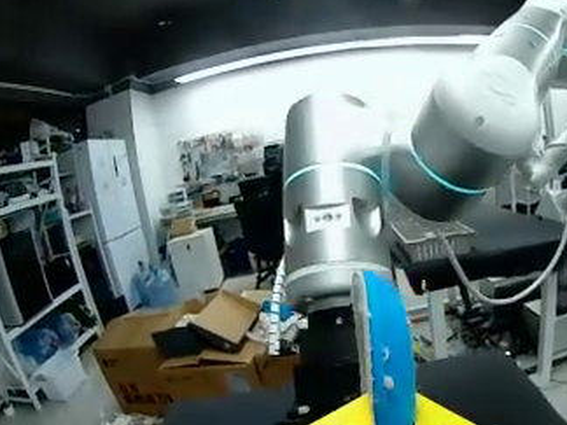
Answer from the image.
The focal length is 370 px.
Question: Where along the depth axis is the spot at pixel x=195, y=49, counting from the camera?
(A) 14 ft (B) 31 ft (C) 69 ft (D) 151 ft
Answer: (A) 14 ft

Question: Find the real distance, not the image one, between the spot at pixel x=322, y=126 and the spot at pixel x=177, y=236.
(A) 62 ft (B) 135 ft (C) 29 ft (D) 13 ft
Answer: (D) 13 ft

Question: How far is the spot at pixel x=168, y=86 from where the picture was taken?
(A) 11 ft (B) 16 ft
Answer: (B) 16 ft

Question: What's the camera depth reading for the spot at pixel x=177, y=236?
(A) 8 ft (B) 43 ft (C) 14 ft (D) 24 ft
Answer: (C) 14 ft

